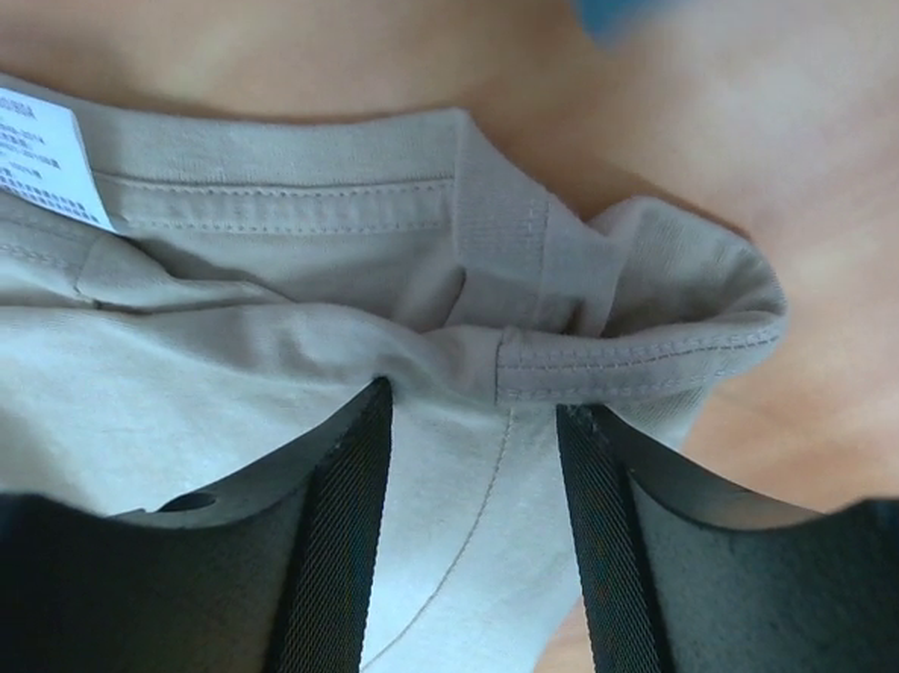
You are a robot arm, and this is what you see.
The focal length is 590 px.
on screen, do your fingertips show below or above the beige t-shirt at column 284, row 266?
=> below
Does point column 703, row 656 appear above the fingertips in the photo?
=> no
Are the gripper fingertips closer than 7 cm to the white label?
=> no
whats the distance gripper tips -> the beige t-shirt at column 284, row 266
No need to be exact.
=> 6 cm
